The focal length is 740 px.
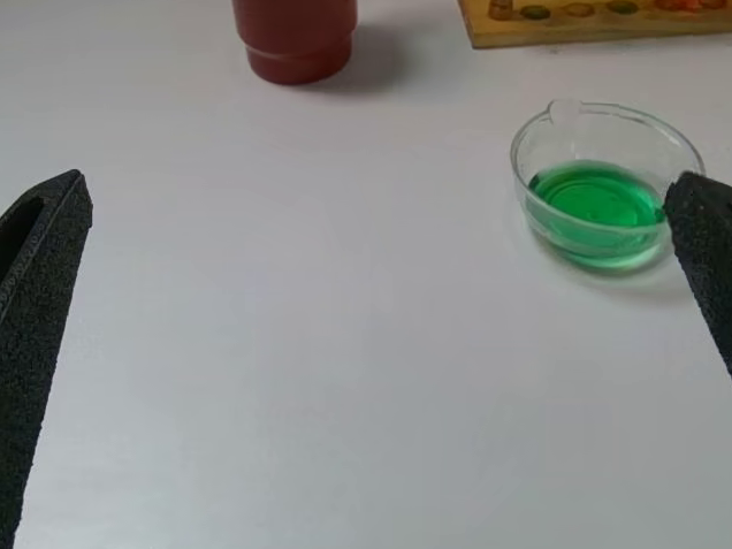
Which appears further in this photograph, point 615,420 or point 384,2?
point 384,2

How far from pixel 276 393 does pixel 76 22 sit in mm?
345

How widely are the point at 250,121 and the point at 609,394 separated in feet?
0.823

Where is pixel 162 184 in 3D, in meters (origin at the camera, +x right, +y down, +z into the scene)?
(-0.114, -0.050, 0.406)

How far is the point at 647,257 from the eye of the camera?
1.213 feet

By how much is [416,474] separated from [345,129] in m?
0.213

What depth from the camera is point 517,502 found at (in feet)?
0.967

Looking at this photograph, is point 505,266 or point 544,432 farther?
point 505,266

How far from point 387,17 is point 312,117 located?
0.117 meters

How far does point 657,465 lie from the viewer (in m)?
0.303

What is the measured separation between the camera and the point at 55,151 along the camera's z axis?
0.424 metres

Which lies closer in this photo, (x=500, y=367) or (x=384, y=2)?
(x=500, y=367)

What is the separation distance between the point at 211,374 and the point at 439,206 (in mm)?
148

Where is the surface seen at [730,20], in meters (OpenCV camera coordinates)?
(0.238, -0.167, 0.487)

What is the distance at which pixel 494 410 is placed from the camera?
1.044 ft

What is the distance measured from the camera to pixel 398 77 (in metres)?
0.465

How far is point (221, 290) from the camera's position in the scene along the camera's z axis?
0.359 meters

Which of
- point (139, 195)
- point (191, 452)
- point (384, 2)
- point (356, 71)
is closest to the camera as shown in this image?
point (191, 452)

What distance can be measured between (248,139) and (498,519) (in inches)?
9.81

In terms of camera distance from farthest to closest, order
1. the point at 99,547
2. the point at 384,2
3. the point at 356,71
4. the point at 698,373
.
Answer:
1. the point at 384,2
2. the point at 356,71
3. the point at 698,373
4. the point at 99,547

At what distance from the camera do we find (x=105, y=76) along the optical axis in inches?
18.49

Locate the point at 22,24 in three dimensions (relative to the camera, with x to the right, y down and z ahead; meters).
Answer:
(-0.250, -0.182, 0.512)

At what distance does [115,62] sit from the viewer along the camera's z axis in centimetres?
47.9
